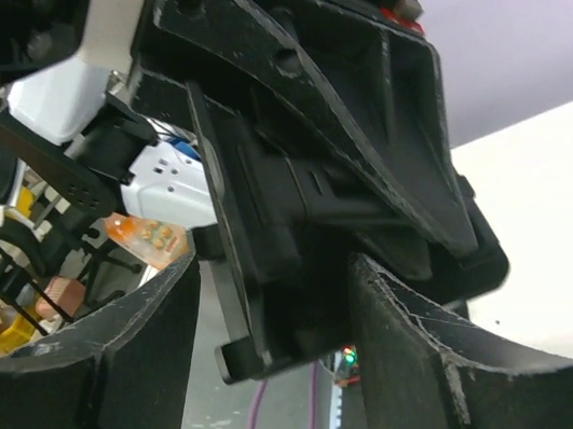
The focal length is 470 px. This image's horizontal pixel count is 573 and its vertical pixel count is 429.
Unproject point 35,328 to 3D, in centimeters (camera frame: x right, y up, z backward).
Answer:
(-146.6, -66.2, -268.4)

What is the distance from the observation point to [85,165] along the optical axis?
39.7 cm

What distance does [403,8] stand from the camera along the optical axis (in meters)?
0.169

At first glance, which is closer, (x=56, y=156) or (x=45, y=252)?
(x=56, y=156)

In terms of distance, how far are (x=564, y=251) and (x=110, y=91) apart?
44.6 centimetres

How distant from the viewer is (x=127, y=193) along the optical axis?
1.330 ft

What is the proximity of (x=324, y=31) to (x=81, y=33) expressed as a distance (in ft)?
0.261

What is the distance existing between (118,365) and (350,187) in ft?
0.323

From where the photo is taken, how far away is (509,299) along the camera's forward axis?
0.444 metres

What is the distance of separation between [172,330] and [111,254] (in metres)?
3.055

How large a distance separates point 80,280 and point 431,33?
9.479 feet

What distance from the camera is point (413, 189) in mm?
145

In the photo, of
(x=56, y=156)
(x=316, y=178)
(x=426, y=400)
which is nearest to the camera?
(x=426, y=400)

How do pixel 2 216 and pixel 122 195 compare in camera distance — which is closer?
pixel 122 195

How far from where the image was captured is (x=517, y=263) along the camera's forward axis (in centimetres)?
46.4

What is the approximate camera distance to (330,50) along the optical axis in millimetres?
160

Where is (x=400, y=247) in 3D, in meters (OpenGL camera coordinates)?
(0.038, -0.011, -0.157)

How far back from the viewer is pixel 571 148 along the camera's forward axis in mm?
517

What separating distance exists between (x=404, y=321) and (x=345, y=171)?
0.073m

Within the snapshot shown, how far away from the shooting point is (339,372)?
0.490 meters

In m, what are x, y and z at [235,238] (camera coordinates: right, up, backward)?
(-0.013, -0.006, -0.120)

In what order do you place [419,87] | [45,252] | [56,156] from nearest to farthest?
[419,87] < [56,156] < [45,252]
